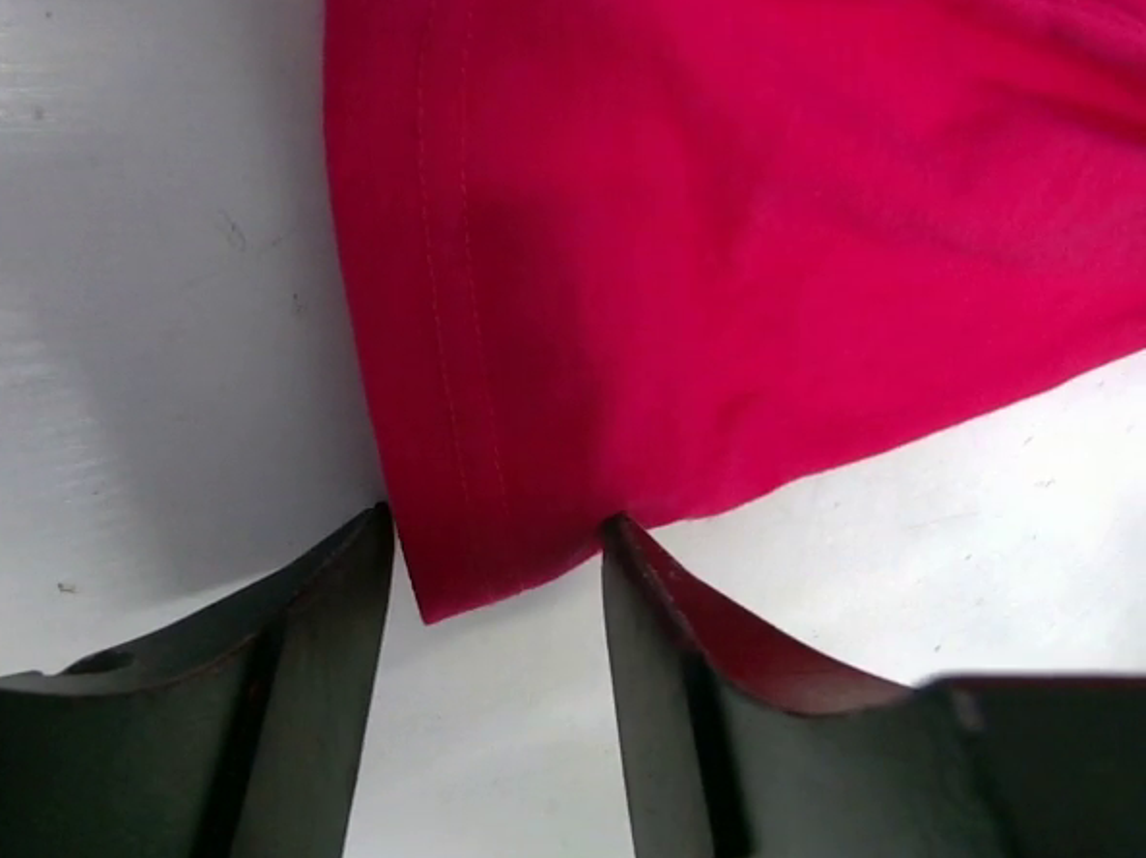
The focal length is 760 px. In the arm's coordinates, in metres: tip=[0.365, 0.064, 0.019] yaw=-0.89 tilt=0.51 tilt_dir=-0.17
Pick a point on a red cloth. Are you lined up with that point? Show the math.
Red cloth: at (696, 238)
Spot straight below the gripper: (494, 527)
Error right in the picture ≈ 0.042 m
Error up in the picture ≈ 0.052 m
Picture right, in the arm's axes = (cos(yaw), sin(yaw)) = (cos(-0.89), sin(-0.89)) = (0.629, -0.777)
Picture up, in the arm's axes = (-sin(yaw), cos(yaw)) = (0.777, 0.629)
Move = error right × picture right + error up × picture up = 0.042 × (0.629, -0.777) + 0.052 × (0.777, 0.629) = (0.067, 0.000) m
Goal = tip + move = (0.365, 0.064) + (0.067, 0.000) = (0.432, 0.064) m
Distance to move = √(0.067² + 0.000²) = 0.067 m
Lined up (within 0.02 m)? 0.067 ≥ 0.02, so no
